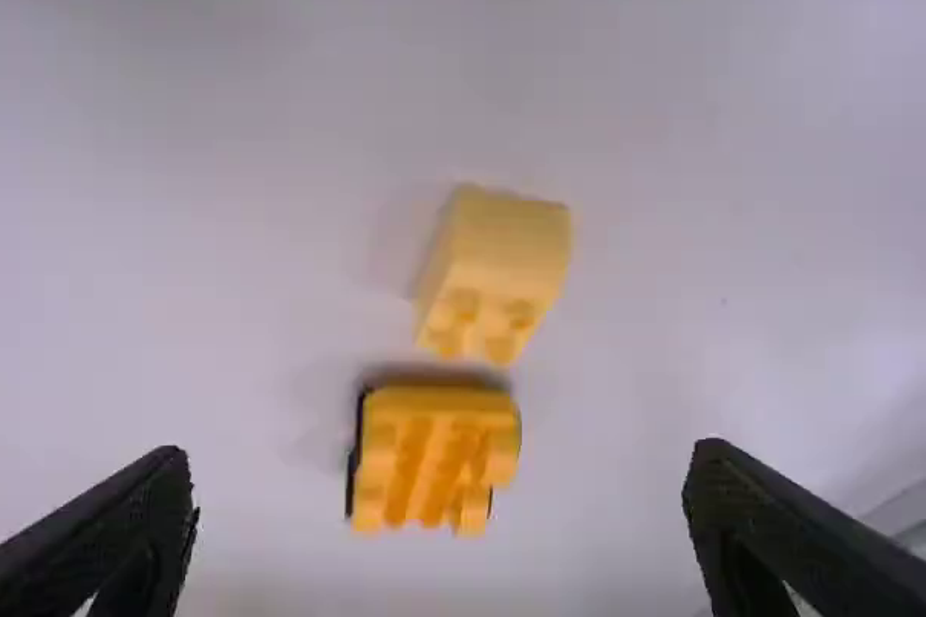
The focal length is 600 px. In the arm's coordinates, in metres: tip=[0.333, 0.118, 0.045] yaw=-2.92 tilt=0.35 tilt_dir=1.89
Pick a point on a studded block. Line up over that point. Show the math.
Studded block: at (504, 250)
Where the gripper would land: (429, 166)
Offset right in the picture ≈ 0.019 m
Offset up in the picture ≈ -0.018 m
Picture right, in the arm's axes = (cos(yaw), sin(yaw)) = (cos(-2.92), sin(-2.92)) = (-0.976, -0.220)
Picture up, in the arm's axes = (-sin(yaw), cos(yaw)) = (0.220, -0.976)
Move = offset right × picture right + offset up × picture up = 0.019 × (-0.976, -0.220) + (-0.018) × (0.220, -0.976) = (-0.023, 0.013) m
New position = tip + move = (0.333, 0.118) + (-0.023, 0.013) = (0.310, 0.131) m
Length of the move = √((-0.023)² + 0.013²) = 0.026 m
Lined up before moving (within 0.02 m)? 0.026 ≥ 0.02, so no
